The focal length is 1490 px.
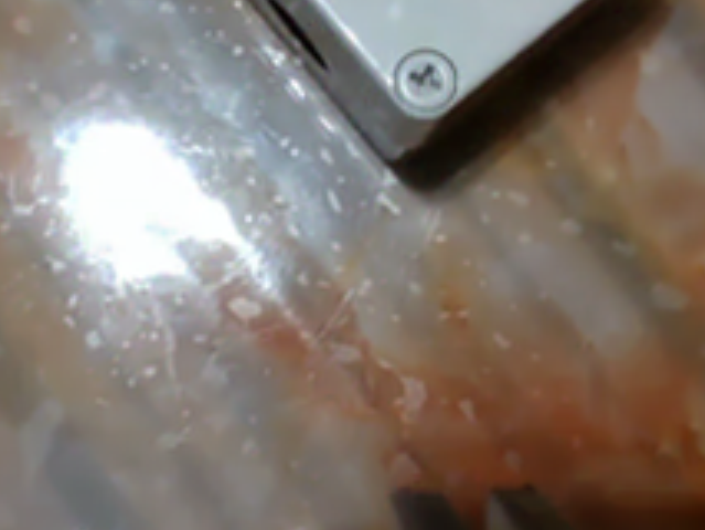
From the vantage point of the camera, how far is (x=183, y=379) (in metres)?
0.36

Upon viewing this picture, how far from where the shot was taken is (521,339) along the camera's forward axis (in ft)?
1.18

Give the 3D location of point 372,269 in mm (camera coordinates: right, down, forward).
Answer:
(5, 1, 361)

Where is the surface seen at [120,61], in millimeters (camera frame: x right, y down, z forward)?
(-57, -50, 361)

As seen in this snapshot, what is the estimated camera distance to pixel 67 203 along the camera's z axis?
35.9cm

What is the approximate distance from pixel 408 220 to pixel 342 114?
30 mm

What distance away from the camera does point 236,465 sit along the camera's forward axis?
0.36 m

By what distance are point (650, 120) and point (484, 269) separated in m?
0.05

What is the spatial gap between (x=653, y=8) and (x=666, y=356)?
8.3cm

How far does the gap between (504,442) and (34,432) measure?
4.39 inches

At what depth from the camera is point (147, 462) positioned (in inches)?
14.04

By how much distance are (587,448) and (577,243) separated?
4.8cm

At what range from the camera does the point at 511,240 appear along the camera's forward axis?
14.25 inches

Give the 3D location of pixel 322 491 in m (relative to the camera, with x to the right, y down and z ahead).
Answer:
(-0.007, 0.053, 0.358)

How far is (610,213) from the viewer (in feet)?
1.19

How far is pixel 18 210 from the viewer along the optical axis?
1.176ft

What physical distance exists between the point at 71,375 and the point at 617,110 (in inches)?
5.74

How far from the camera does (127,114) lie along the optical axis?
0.36 meters
